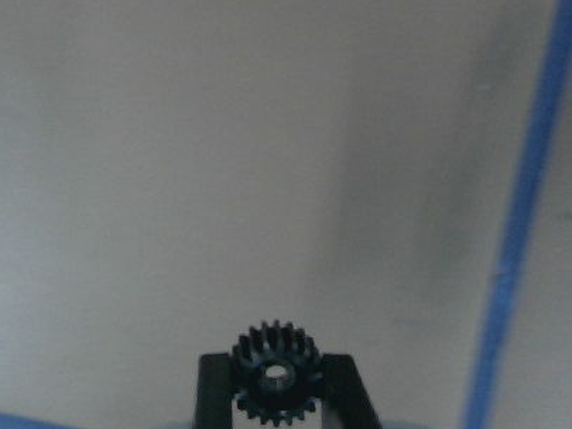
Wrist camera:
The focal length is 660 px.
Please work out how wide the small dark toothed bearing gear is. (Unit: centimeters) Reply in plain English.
About 1.9cm.

